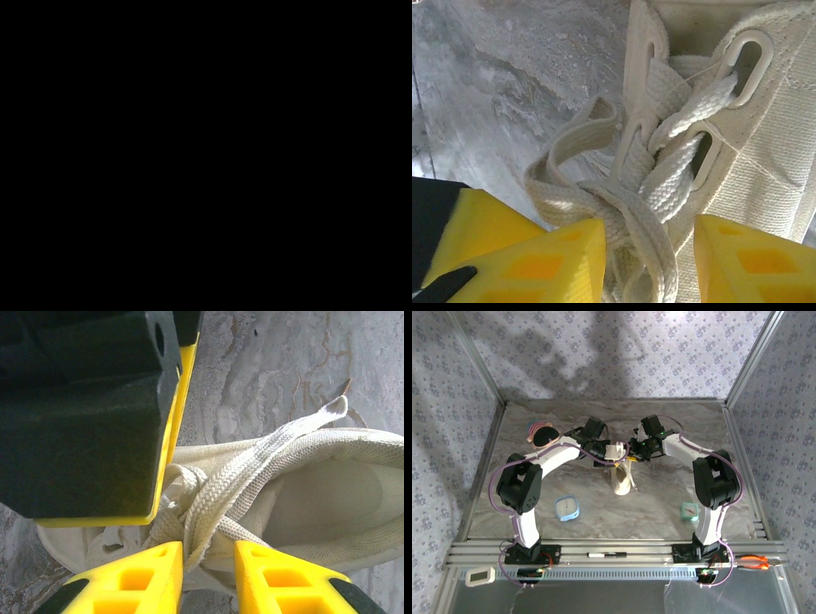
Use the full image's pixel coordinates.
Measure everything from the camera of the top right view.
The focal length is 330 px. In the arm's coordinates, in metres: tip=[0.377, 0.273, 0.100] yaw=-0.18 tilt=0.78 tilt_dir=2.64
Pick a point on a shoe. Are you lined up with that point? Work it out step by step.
Shoe: pixel (779, 75)
Going straight down, the gripper lands at: (650, 232)
Error right in the picture: about 0.023 m
Error up in the picture: about 0.044 m
Picture right, in the arm's axes = (cos(yaw), sin(yaw)) = (cos(-0.18), sin(-0.18)) = (0.984, -0.179)
Picture up, in the arm's axes = (-sin(yaw), cos(yaw)) = (0.179, 0.984)
Move = error right * picture right + error up * picture up = 0.023 * (0.984, -0.179) + 0.044 * (0.179, 0.984) = (0.031, 0.039) m
Target = tip + move = (0.377, 0.273) + (0.031, 0.039) = (0.408, 0.312) m
Length of the move = sqrt(0.031^2 + 0.039^2) = 0.050 m
Lined up (within 0.02 m)? 0.050 >= 0.02, so no
